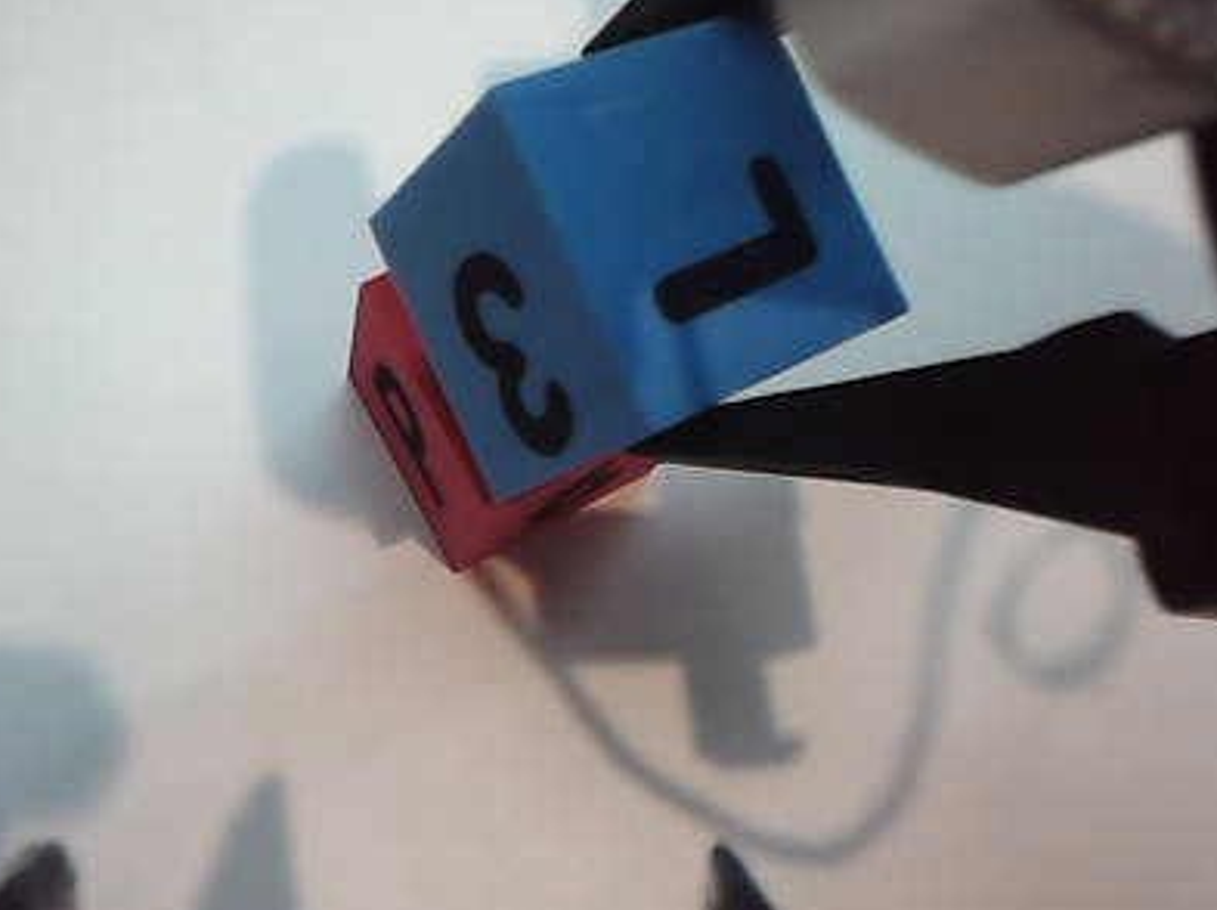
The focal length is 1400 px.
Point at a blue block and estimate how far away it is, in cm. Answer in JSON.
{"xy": [636, 230], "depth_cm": 19.1}
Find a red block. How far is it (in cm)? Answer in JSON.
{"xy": [394, 382], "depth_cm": 27.4}
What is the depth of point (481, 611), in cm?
29.7
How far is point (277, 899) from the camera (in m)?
0.271
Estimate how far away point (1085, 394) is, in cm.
15.6
